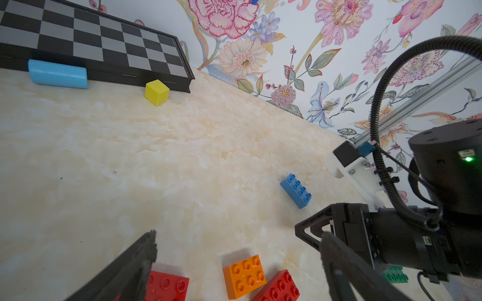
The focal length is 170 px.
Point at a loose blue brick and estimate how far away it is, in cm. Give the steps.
Location: (296, 190)
Opposite edges: (286, 178), (307, 204)
Apparent size = √((307 - 286)² + (204 - 178)²) = 33 px
Actual size ≈ 6.5 cm
Depth = focal length × actual size / apparent size = 170 × 6.5 / 33 = 33.5 cm
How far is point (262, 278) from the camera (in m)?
0.22
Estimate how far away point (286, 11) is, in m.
0.42
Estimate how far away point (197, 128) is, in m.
0.34
